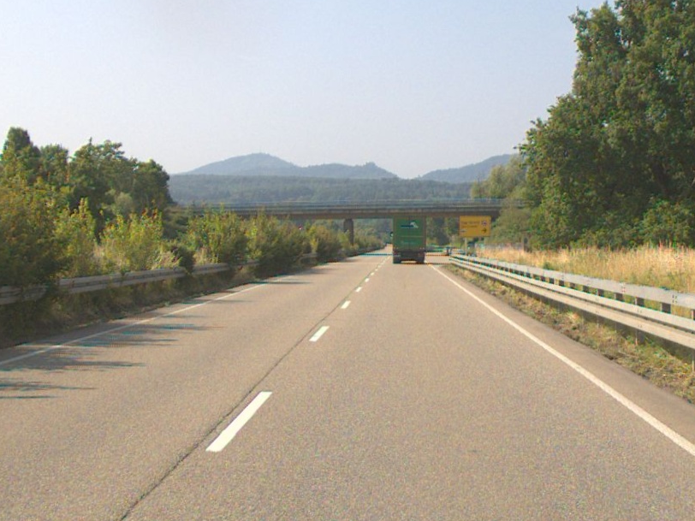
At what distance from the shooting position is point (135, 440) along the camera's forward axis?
1117cm

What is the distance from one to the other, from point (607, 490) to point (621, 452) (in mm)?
1585

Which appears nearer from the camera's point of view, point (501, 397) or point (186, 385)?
point (501, 397)

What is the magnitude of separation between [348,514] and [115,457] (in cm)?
278

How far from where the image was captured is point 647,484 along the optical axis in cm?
904

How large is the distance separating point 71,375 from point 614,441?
305 inches

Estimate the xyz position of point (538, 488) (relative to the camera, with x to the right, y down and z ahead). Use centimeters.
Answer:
(124, 141, 891)

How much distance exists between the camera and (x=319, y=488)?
9.03 m

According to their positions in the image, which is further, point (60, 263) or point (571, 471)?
point (60, 263)

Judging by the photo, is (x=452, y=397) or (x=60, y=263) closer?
(x=452, y=397)

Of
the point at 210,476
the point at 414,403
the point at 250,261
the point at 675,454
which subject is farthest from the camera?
the point at 250,261

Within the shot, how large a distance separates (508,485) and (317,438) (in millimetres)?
2616

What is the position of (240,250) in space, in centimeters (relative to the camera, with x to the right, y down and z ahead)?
(-419, -39, 5469)

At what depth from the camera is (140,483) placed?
29.9 ft

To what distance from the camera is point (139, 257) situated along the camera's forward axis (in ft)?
119

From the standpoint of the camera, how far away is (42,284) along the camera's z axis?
25.9 metres

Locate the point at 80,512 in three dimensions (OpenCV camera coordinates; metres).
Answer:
(-1.56, 1.40, 8.20)

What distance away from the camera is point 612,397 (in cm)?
1425

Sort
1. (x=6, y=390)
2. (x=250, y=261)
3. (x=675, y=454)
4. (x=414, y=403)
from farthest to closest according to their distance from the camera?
(x=250, y=261) → (x=6, y=390) → (x=414, y=403) → (x=675, y=454)

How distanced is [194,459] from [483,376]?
719 cm

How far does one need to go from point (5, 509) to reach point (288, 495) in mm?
1689

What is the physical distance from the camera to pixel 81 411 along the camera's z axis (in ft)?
43.2

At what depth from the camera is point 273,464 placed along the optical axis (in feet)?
32.5
